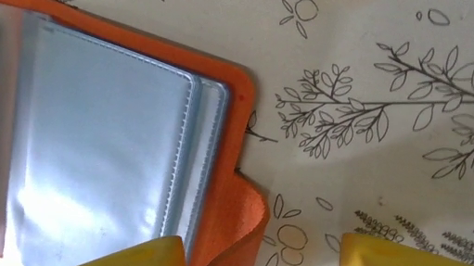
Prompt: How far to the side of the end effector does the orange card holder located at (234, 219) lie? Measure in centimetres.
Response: left 0.8

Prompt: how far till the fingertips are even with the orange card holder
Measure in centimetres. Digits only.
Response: 1.5

